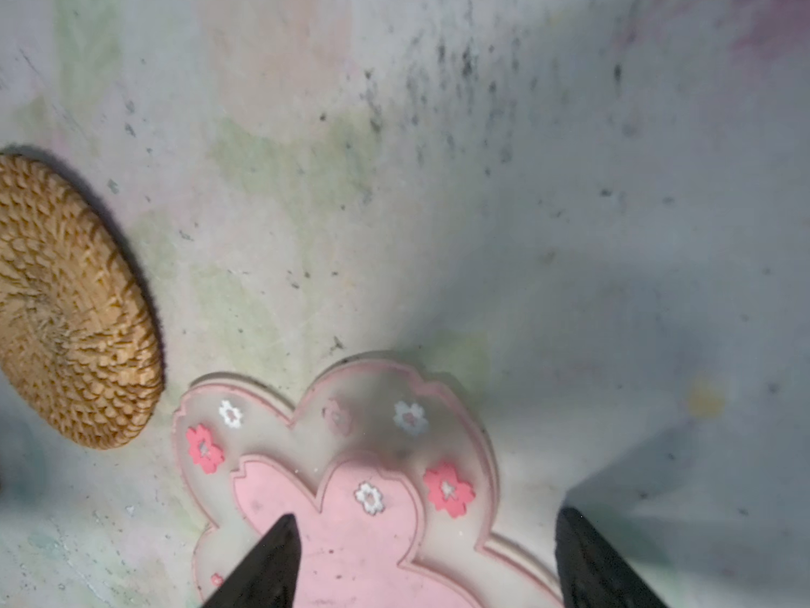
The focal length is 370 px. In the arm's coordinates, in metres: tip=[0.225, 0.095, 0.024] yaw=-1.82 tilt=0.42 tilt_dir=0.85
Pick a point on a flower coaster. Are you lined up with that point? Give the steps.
Flower coaster: at (376, 461)
Going straight down, the gripper lands at: (434, 497)
Offset right in the image ≈ -0.017 m
Offset up in the image ≈ 0.007 m
Image right, in the arm's axes = (cos(yaw), sin(yaw)) = (cos(-1.82), sin(-1.82)) = (-0.247, -0.969)
Image up, in the arm's axes = (-sin(yaw), cos(yaw)) = (0.969, -0.247)
Move = offset right × image right + offset up × image up = -0.017 × (-0.247, -0.969) + 0.007 × (0.969, -0.247) = (0.011, 0.015) m
Goal = tip + move = (0.225, 0.095) + (0.011, 0.015) = (0.236, 0.110) m
Length of the move = √(0.011² + 0.015²) = 0.019 m
Lined up (within 0.02 m)? 0.019 < 0.02, so yes
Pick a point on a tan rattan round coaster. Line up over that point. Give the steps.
Tan rattan round coaster: at (63, 317)
Going straight down, the gripper lands at: (434, 497)
Offset right in the image ≈ -0.144 m
Offset up in the image ≈ 0.039 m
Image right, in the arm's axes = (cos(yaw), sin(yaw)) = (cos(-1.82), sin(-1.82)) = (-0.247, -0.969)
Image up, in the arm's axes = (-sin(yaw), cos(yaw)) = (0.969, -0.247)
Move = offset right × image right + offset up × image up = -0.144 × (-0.247, -0.969) + 0.039 × (0.969, -0.247) = (0.073, 0.130) m
Goal = tip + move = (0.225, 0.095) + (0.073, 0.130) = (0.298, 0.225) m
Length of the move = √(0.073² + 0.130²) = 0.149 m
Lined up before moving (within 0.02 m)? 0.149 ≥ 0.02, so no
